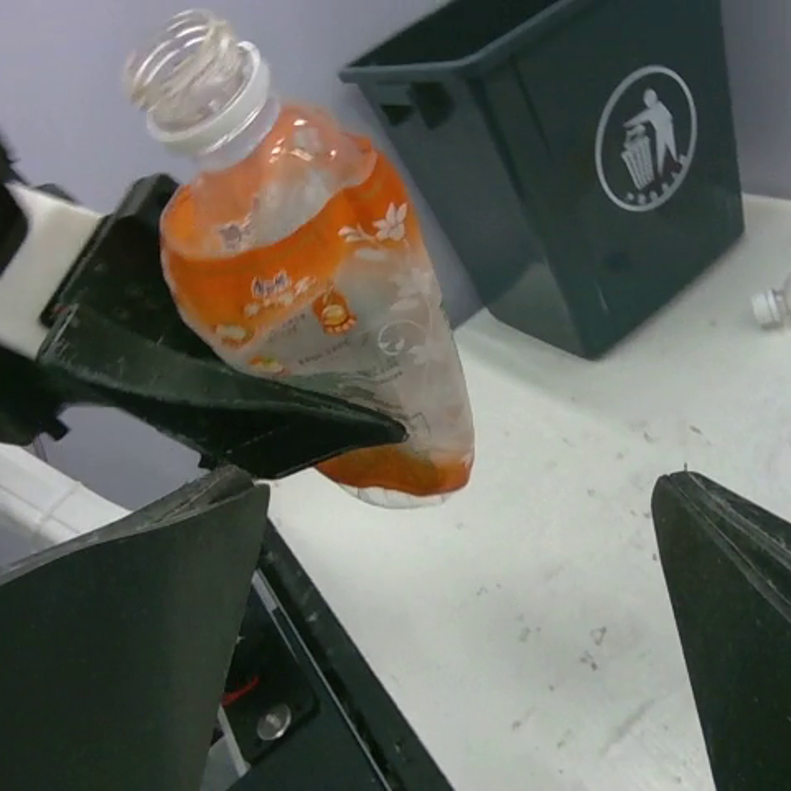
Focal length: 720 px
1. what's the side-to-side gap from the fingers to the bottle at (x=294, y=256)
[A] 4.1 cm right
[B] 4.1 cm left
[B] 4.1 cm left
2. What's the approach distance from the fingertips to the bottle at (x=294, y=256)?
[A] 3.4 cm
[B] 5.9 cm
[B] 5.9 cm
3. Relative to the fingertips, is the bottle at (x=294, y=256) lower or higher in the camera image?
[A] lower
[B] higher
[B] higher
